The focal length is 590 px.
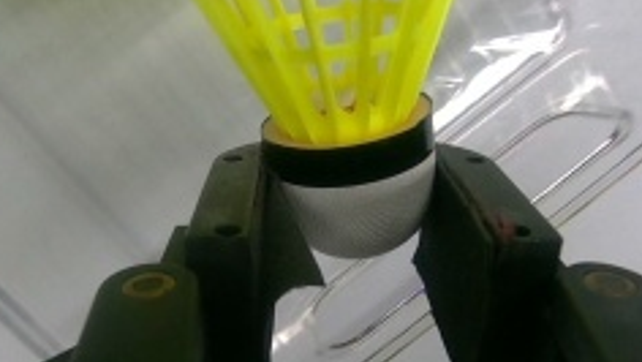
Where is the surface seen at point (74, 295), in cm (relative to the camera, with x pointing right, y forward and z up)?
(-7.5, 17.8, -3.5)

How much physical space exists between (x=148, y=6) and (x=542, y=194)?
138 mm

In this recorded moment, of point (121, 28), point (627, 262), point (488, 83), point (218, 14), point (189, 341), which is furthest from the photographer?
point (627, 262)

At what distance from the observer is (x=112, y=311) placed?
0.069 meters

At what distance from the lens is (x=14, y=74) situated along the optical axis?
6.43 inches

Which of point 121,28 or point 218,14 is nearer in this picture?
point 218,14

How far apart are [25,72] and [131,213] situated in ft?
0.158

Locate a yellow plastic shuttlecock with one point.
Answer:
[341,14]

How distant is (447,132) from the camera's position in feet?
0.626

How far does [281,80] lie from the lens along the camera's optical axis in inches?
3.46

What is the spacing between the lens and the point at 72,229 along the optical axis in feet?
0.571

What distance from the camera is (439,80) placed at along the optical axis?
18.7 cm

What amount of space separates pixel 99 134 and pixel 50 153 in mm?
15

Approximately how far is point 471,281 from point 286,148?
3.5 cm

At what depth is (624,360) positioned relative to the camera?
61mm

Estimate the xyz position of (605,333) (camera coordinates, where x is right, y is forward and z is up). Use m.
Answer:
(0.032, 0.065, -0.017)

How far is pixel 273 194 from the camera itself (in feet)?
0.326

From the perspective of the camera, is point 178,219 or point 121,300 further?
point 178,219
